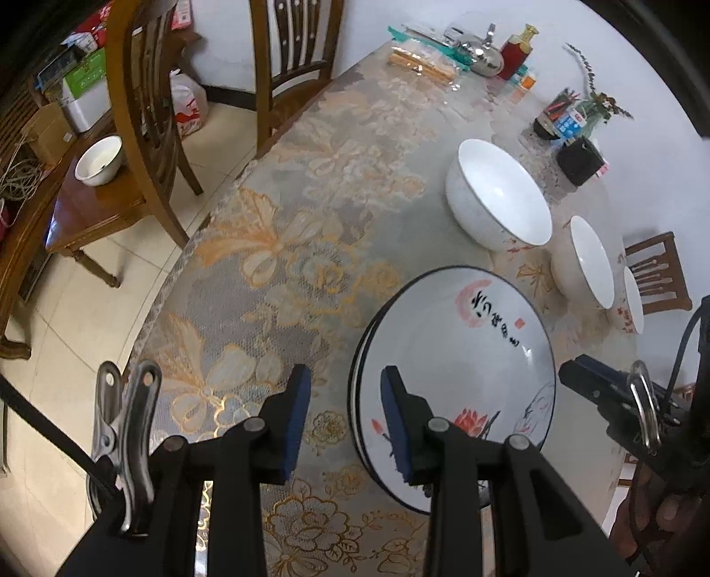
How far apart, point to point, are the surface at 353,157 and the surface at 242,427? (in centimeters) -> 26.0
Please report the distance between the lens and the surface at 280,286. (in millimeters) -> 198
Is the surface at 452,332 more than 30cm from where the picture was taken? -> no
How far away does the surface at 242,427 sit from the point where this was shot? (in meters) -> 0.073
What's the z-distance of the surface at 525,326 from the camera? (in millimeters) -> 192
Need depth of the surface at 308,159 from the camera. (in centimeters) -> 23.7
